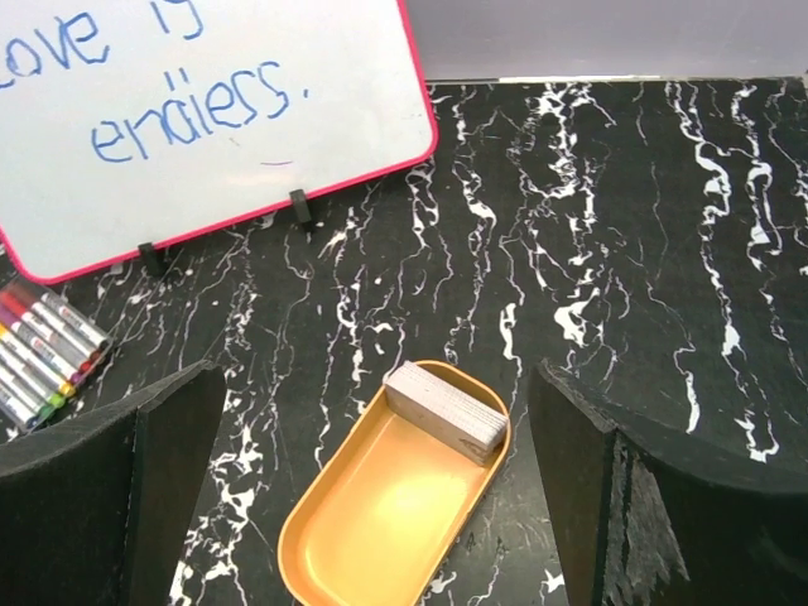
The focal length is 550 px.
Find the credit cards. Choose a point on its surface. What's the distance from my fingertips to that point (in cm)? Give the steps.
Where the fingertips would meet: pixel (370, 373), depth ≈ 14.9 cm
Credit cards: pixel (447, 407), depth ≈ 38.1 cm
Forward = object depth - fingertip depth = 38.1 - 14.9 = 23.2 cm
Right of the fingertips ≈ 4.1 cm
Down from the fingertips ≈ 5.1 cm
Total distance = √(forward² + right² + down²) = √(23.2² + 4.1² + 5.1²) = 24.1 cm
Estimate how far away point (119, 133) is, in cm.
48.5
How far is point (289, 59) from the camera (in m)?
0.483
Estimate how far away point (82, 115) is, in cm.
47.7
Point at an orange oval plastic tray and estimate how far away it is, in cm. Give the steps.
Position in the image: (381, 518)
Edge pixels: (324, 465), (451, 544)
Apparent span = √((451 - 324)² + (544 - 465)²) = 150 px
True span ≈ 10.7 cm
Distance = focal length · true span / apparent span = 550 · 10.7 / 150 = 39.2 cm
